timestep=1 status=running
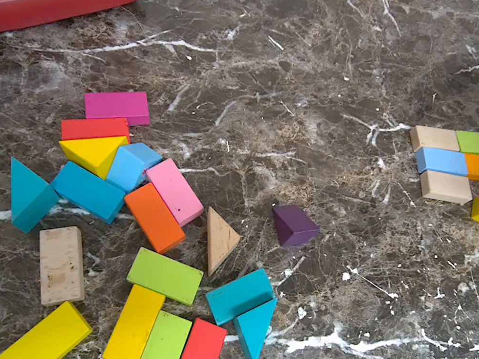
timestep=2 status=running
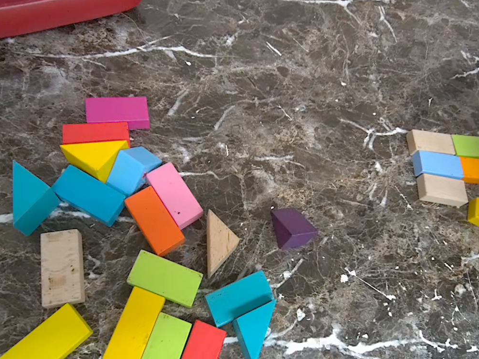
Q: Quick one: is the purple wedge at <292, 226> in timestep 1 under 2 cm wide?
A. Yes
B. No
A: B.
